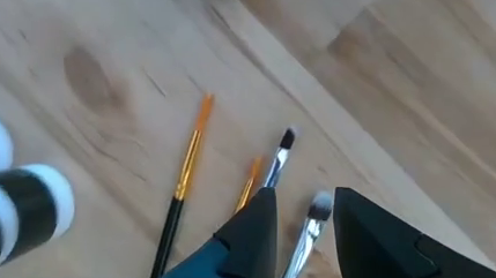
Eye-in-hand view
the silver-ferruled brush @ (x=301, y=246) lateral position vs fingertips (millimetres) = left by 1
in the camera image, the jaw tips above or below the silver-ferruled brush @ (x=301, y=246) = above
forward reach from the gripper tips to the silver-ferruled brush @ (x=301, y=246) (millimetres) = 22
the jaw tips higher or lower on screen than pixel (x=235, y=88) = lower
